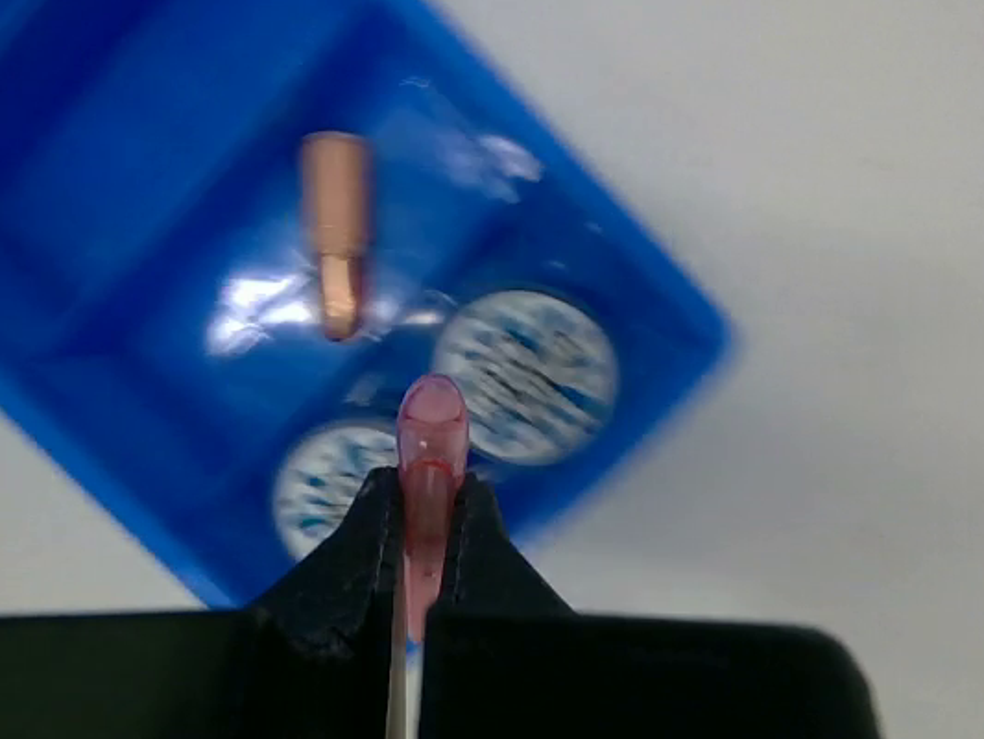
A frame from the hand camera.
Input: lateral offset of the blue tray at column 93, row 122 from the end effector's fingertips. I need it in centimetres. Round it.
Output: 16 centimeters left.
Input: How far does the hand have to reach forward to get level with the blue tray? I need it in centimetres. Round it.
Output: 21 centimeters.
Input: In this image, is the pink-orange stick less than 6 centimeters from the tips of the fingers?
Output: Yes.
